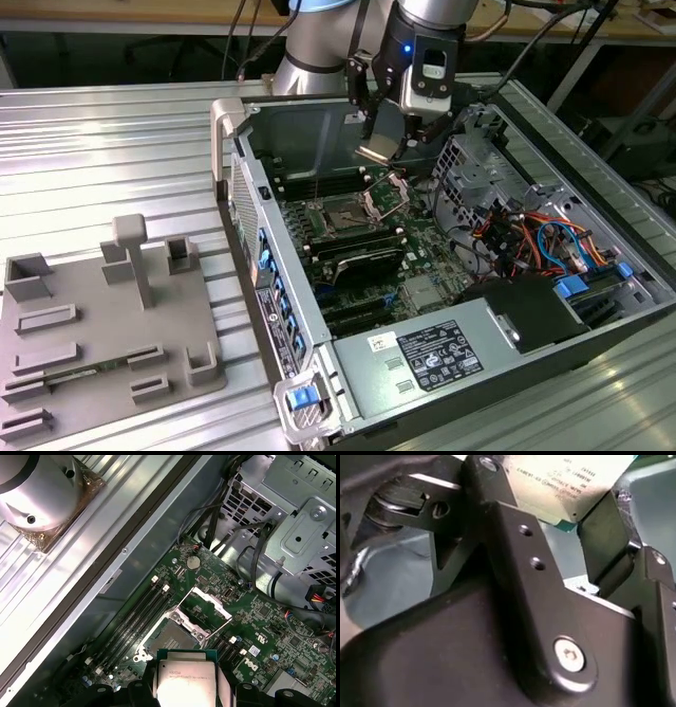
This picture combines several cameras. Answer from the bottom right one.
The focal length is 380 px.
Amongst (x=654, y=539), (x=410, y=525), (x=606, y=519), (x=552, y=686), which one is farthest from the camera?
(x=654, y=539)

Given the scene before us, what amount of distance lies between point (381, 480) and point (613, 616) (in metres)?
0.067

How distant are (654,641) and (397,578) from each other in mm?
272

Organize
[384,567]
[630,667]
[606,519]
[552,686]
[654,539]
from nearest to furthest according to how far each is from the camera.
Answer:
[552,686] < [630,667] < [606,519] < [654,539] < [384,567]

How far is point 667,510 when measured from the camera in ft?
0.851

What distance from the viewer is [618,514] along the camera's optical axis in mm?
140

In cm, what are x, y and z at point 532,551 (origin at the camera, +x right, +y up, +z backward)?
(0.6, 0.7, -8.7)

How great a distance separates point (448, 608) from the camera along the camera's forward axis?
73 millimetres

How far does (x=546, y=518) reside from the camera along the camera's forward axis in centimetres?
16.2

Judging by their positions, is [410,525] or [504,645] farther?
[410,525]

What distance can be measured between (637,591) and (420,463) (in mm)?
72

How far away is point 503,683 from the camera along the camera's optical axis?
6.6 cm

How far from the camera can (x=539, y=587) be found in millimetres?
79

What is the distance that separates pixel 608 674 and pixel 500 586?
0.029 meters

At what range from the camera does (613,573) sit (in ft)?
0.434

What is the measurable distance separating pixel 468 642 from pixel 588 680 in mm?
22

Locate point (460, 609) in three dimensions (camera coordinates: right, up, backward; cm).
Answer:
(-0.9, -0.5, -7.4)

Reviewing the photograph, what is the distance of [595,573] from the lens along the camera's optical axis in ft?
0.460

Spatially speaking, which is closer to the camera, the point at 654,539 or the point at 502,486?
the point at 502,486

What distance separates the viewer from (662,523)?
253 mm

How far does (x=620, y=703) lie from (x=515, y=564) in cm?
3.5

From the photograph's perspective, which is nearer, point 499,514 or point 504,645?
point 504,645

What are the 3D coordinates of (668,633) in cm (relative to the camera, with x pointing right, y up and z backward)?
(3.8, -1.3, -8.8)
